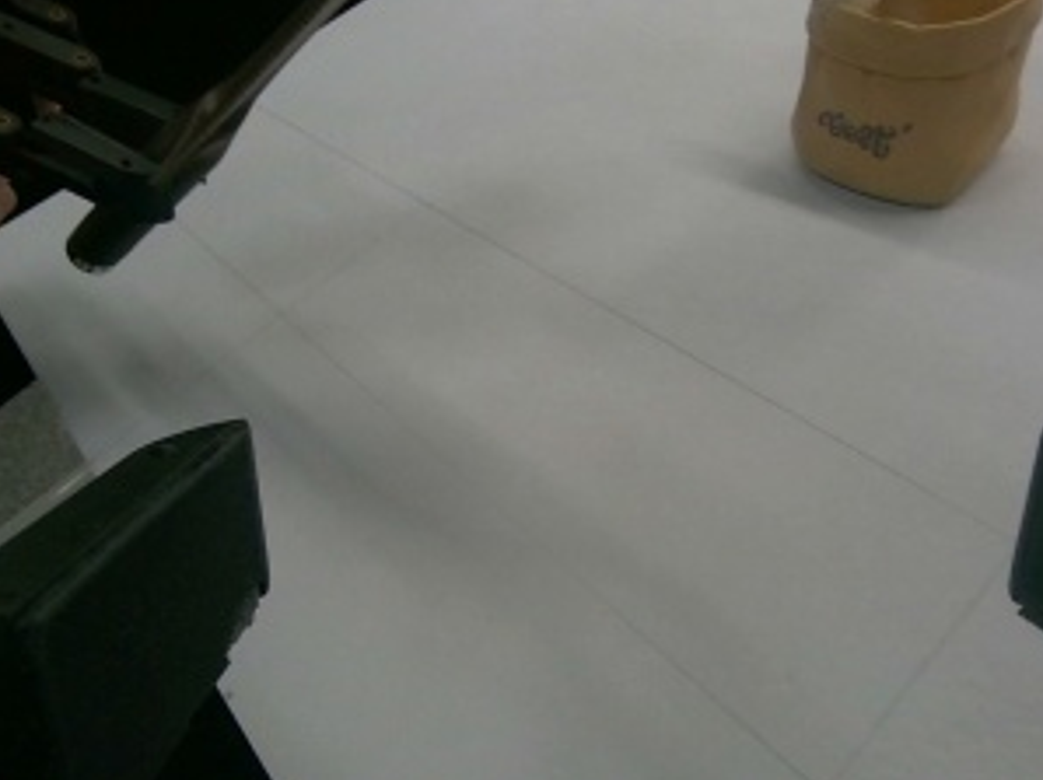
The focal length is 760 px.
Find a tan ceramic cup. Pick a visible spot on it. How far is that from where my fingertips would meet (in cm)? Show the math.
Where the fingertips would meet: at (626, 452), depth ≈ 11.2 cm
Tan ceramic cup: at (908, 96), depth ≈ 26.9 cm
Ahead = object depth − fingertip depth = 26.9 − 11.2 = 15.7 cm
Right of the fingertips ≈ 11.3 cm
Down from the fingertips ≈ -11.7 cm
Distance = √(ahead² + right² + down²) = √(15.7² + 11.3² + (-11.7)²) = 22.6 cm
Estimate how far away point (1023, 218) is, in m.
0.290
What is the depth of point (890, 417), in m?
0.254
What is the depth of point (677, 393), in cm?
28.2
